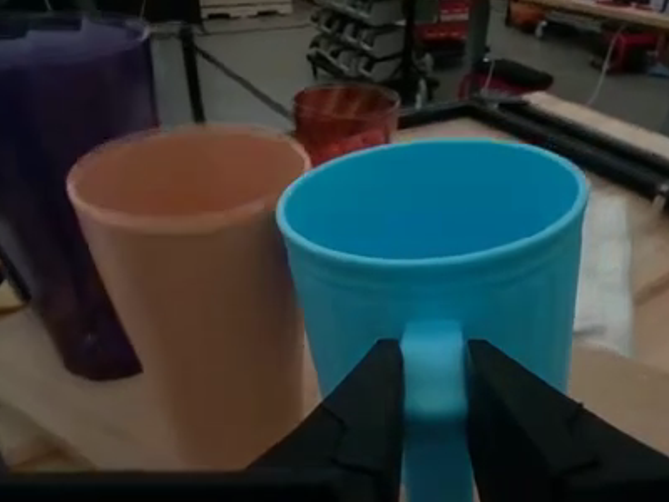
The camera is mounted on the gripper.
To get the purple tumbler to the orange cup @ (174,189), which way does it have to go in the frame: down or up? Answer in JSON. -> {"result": "down"}
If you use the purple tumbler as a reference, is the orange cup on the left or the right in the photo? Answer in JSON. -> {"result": "right"}
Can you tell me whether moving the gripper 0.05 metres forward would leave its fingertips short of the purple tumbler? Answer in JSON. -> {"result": true}
